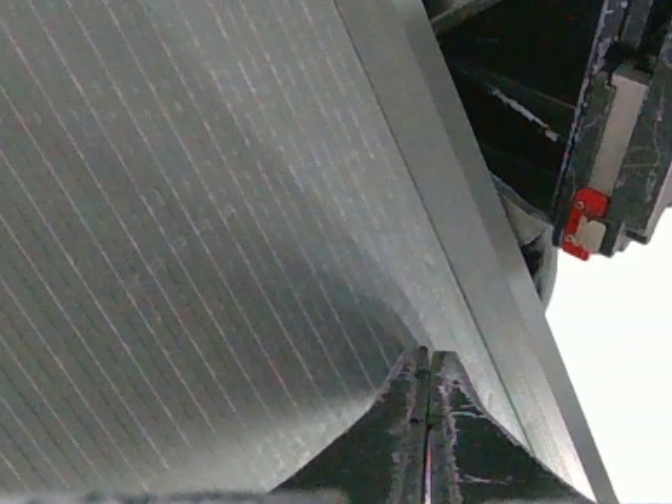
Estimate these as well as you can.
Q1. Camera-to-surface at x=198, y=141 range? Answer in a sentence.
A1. The surface at x=198, y=141 has a depth from the camera of 129 mm.

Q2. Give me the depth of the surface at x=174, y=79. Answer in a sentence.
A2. The picture puts the surface at x=174, y=79 at a depth of 126 mm.

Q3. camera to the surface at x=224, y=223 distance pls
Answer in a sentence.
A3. From the lens, the surface at x=224, y=223 is about 132 mm away.

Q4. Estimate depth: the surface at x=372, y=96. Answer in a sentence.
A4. The distance between the lens and the surface at x=372, y=96 is 138 mm.

